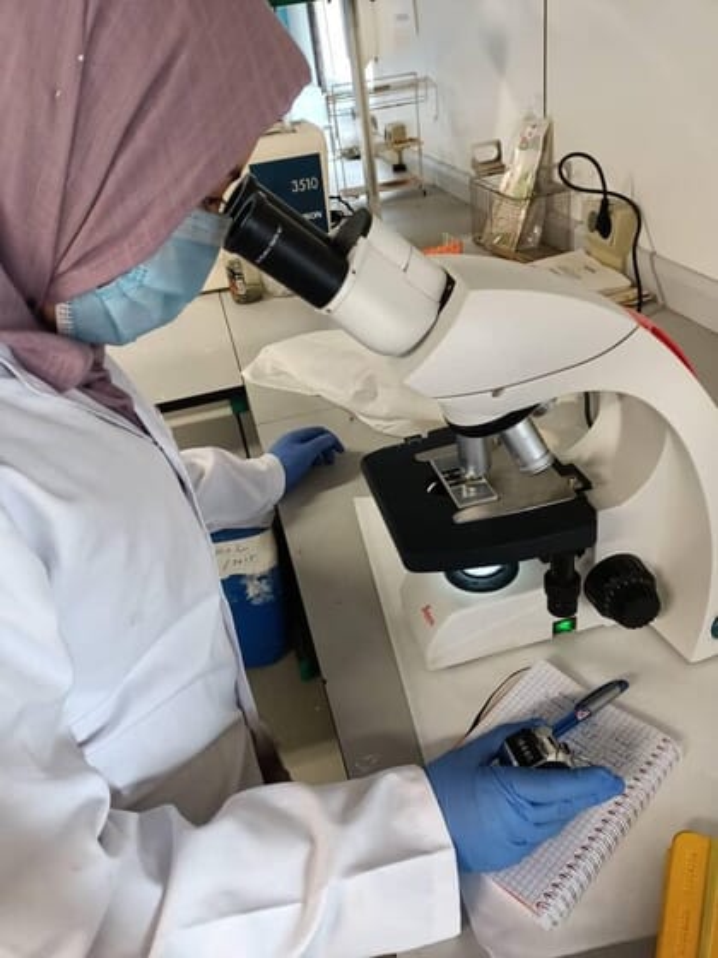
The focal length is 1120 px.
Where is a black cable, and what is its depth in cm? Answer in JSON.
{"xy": [606, 211], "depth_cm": 146.5}
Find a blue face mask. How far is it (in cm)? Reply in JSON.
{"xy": [147, 286], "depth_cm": 79.3}
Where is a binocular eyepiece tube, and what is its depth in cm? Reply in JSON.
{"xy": [284, 243], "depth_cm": 71.4}
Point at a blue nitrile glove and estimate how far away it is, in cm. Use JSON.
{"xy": [510, 801], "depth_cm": 72.5}
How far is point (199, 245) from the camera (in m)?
0.787
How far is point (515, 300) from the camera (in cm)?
74.4
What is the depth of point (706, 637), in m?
0.861
